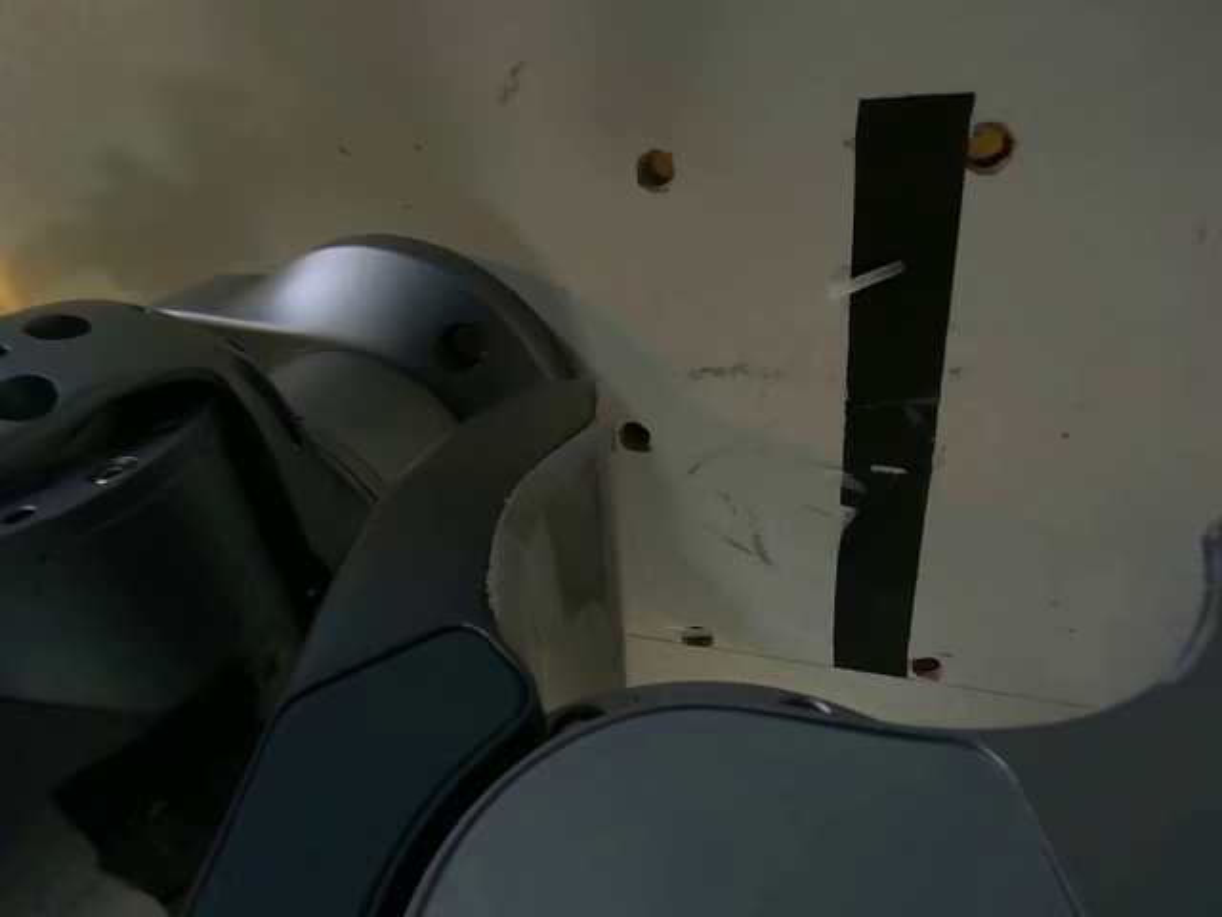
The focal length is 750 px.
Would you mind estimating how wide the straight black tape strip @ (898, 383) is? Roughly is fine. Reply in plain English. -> I'd put it at 20 millimetres.
